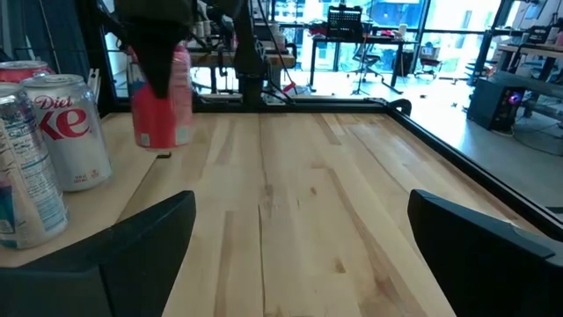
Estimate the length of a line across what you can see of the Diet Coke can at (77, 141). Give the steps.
Actual size ≈ 14.4 cm
Opposite edges: (52, 75), (94, 186)
Size in pixels = sqrt((94 - 52)^2 + (186 - 75)^2) = 119 px
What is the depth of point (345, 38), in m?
3.50
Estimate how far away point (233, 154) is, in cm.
54.0
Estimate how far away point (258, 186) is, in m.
0.45
